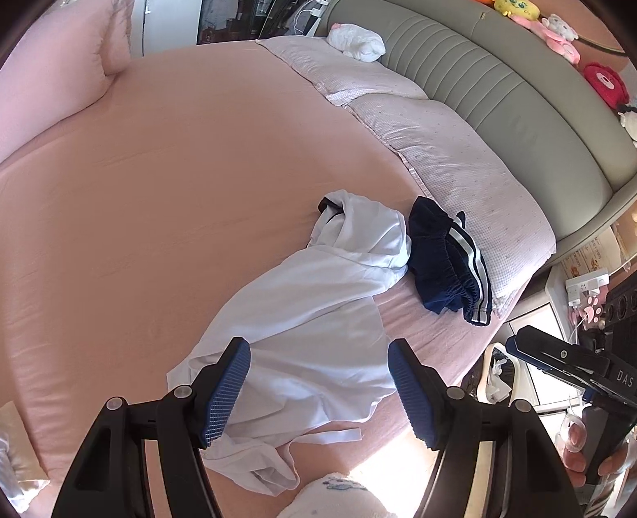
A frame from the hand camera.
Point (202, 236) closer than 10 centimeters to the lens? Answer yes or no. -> No.
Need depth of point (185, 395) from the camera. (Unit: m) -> Roughly 0.070 meters.
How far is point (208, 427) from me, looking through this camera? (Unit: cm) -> Roughly 6.2 centimeters.
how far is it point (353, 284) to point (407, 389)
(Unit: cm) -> Roughly 21.0 centimeters.
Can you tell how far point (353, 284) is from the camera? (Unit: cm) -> Roughly 29.8 centimeters.
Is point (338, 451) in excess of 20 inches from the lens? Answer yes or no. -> No.
